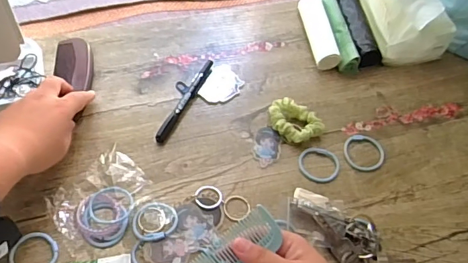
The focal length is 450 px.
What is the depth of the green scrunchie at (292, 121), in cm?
56.1
